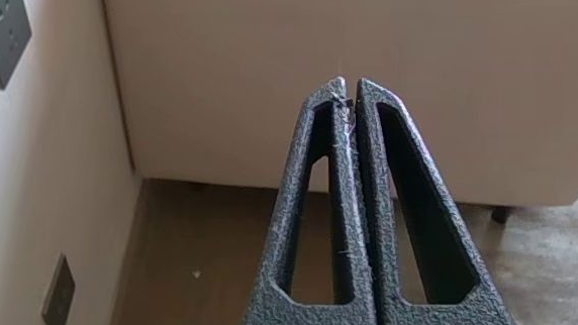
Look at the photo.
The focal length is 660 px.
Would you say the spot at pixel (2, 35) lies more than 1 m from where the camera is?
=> no
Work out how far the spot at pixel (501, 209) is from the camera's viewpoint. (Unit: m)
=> The camera is 1.393 m from the spot at pixel (501, 209).
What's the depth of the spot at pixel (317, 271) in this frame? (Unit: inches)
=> 51.4 in from the camera.
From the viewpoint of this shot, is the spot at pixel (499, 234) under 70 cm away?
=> no
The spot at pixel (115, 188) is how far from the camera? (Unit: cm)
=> Its depth is about 111.5 cm.
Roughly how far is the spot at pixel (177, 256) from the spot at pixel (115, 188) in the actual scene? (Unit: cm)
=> Around 25.5 cm, point to point.
